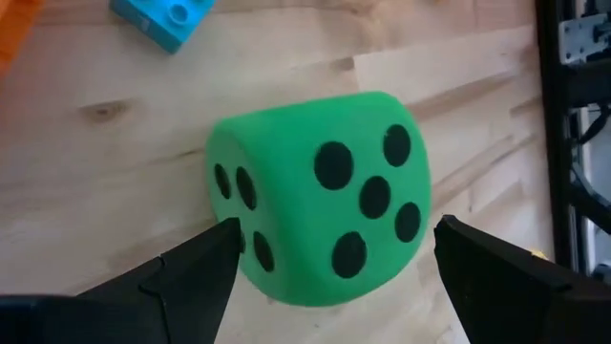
**Question:** Moving a pointer rightward across the image, is the blue block located at (166, 18) reached after the green die located at (317, 163)?
A) no
B) yes
**Answer:** A

**Question:** If a robot misplaced the blue block located at (166, 18) onto the green die located at (317, 163)'s location, which direction in the image fixes it, right or left?
A) left
B) right
**Answer:** A

